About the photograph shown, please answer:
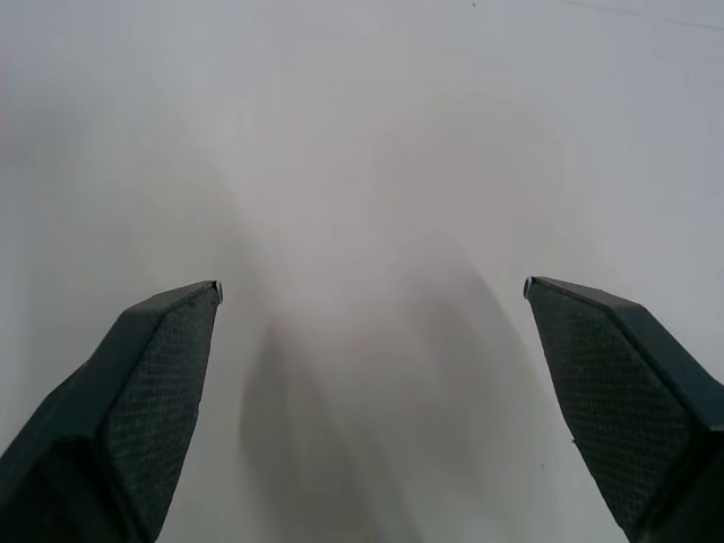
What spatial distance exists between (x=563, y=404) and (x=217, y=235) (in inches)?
3.82

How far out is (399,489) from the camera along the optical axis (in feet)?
0.333

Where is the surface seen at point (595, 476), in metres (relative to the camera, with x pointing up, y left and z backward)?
(-0.034, -0.040, -0.073)

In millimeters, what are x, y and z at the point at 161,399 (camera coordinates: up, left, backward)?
(-20, 31, -70)

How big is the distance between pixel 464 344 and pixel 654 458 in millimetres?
58

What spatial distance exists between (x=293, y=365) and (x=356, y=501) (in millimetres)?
35

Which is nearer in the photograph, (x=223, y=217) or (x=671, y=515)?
(x=671, y=515)

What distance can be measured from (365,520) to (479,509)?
0.025 metres

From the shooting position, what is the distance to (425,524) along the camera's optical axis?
97mm

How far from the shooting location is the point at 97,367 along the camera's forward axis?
6.1 cm

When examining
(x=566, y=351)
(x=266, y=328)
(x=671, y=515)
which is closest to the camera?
(x=671, y=515)

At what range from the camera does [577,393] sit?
8.0 cm

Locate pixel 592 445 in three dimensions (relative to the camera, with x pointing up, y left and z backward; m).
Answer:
(-0.029, -0.040, -0.075)

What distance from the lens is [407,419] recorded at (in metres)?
0.110

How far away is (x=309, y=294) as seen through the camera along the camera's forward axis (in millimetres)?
122

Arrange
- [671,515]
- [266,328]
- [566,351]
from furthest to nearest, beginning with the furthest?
[266,328] > [566,351] > [671,515]

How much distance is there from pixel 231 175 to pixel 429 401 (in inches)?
3.44

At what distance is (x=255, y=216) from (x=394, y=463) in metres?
0.077

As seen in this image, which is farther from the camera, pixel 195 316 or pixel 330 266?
pixel 330 266

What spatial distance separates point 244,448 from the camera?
10.4 cm

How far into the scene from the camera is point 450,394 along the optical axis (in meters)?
0.112

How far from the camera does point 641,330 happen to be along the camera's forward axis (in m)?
0.067

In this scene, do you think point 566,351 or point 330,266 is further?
point 330,266
